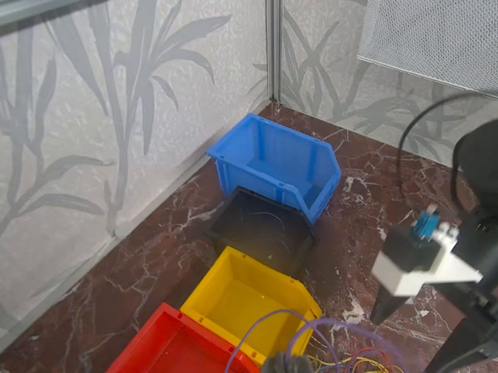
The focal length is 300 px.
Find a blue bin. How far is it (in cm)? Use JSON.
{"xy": [269, 158], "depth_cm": 73.7}
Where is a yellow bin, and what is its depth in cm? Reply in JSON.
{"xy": [242, 290], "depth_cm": 53.4}
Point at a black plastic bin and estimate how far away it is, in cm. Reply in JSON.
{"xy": [263, 227], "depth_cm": 62.0}
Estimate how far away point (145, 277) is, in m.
0.547
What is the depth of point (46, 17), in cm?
39.5
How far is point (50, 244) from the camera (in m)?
0.511
